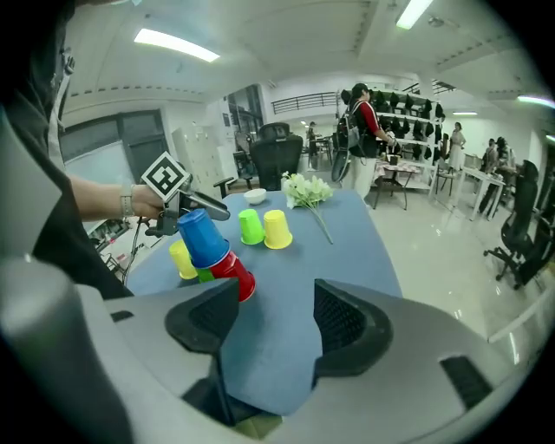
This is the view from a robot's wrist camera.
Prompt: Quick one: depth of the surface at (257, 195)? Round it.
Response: 0.54 m

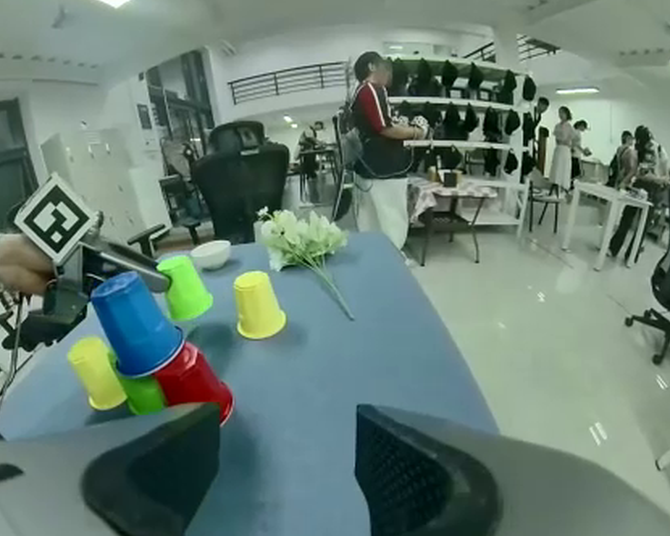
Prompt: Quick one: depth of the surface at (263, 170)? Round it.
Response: 1.16 m

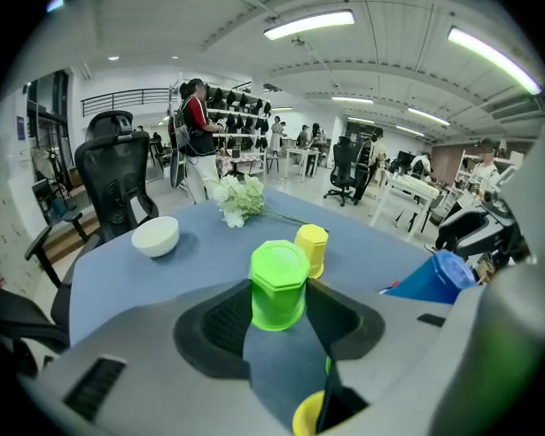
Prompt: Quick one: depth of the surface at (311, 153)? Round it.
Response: 3.08 m

